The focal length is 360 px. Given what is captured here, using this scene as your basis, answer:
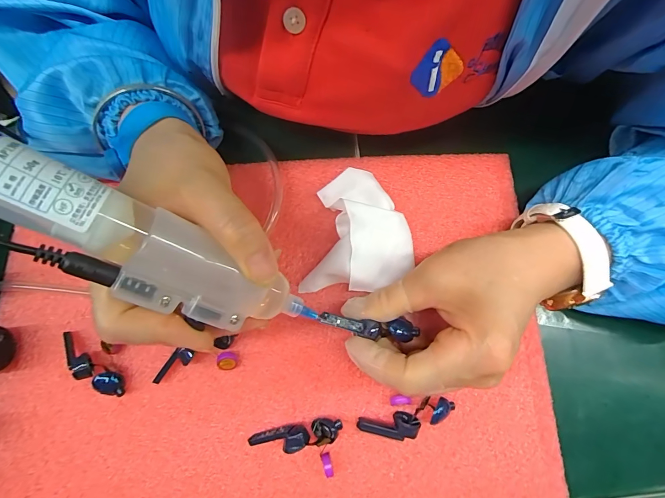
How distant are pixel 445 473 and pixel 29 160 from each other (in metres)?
0.246

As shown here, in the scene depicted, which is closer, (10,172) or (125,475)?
(10,172)

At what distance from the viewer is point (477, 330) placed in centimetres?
16.0

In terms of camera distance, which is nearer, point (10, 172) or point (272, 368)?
point (10, 172)

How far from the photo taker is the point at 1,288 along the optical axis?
0.231m

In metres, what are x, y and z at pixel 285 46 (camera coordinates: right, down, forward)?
(-0.026, -0.112, 0.196)

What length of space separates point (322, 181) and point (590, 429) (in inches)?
9.16

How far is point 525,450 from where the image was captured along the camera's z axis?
0.209 m

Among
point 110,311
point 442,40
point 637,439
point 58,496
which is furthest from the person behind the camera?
point 637,439

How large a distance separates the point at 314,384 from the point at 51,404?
0.524ft

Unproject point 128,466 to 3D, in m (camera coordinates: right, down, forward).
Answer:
(-0.119, 0.127, 0.207)

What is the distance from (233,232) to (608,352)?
0.825 ft

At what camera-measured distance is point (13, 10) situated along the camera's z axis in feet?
0.721

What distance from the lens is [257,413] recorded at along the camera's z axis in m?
0.216

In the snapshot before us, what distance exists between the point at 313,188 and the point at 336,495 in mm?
191

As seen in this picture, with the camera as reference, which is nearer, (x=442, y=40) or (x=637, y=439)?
(x=442, y=40)

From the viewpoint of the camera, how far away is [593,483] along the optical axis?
21.2 centimetres

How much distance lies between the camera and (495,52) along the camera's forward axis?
17.8 centimetres

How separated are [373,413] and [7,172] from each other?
0.673 ft

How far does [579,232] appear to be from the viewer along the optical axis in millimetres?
191

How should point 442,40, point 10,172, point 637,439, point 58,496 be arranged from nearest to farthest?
point 10,172 → point 442,40 → point 58,496 → point 637,439

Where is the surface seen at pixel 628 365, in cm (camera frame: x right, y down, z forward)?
(19.3, 7.6, 23.2)

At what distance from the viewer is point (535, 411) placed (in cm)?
21.5
